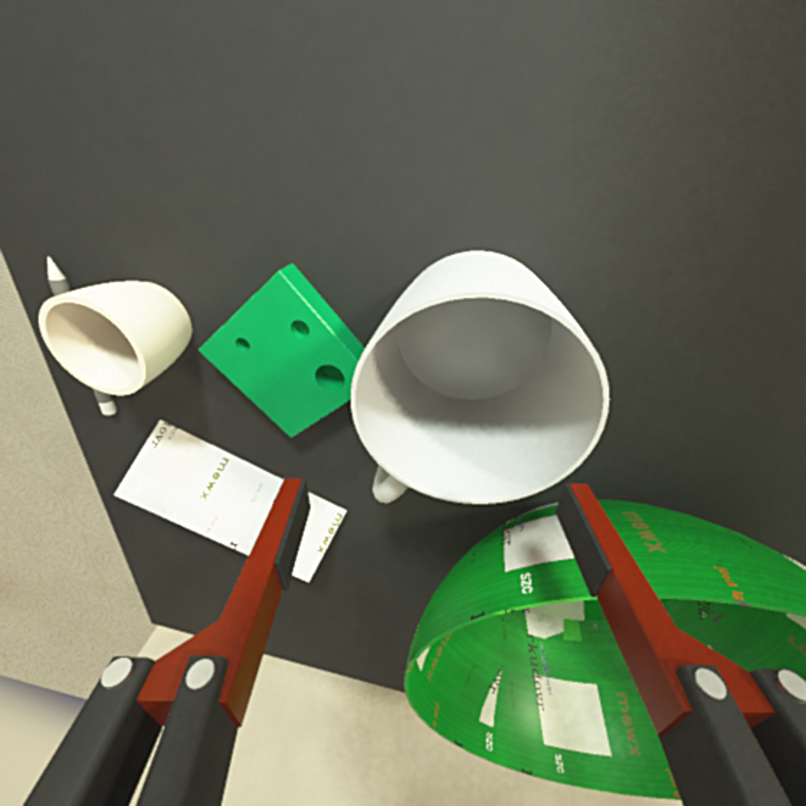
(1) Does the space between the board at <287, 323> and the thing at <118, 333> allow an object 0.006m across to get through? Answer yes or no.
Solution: Yes.
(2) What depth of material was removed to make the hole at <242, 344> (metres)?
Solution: 0.005
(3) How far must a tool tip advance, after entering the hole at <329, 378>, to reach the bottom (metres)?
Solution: 0.013
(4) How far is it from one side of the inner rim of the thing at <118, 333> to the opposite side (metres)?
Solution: 0.047
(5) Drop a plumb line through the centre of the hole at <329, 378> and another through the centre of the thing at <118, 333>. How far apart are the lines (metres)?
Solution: 0.112
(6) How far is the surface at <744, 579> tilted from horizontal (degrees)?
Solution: 85
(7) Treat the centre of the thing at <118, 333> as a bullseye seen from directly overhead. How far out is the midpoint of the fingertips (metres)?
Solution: 0.175
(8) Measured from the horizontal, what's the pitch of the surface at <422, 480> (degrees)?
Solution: 89
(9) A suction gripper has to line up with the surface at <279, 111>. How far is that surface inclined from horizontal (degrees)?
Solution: 0
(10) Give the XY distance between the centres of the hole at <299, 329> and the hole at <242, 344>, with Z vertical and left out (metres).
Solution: 0.036
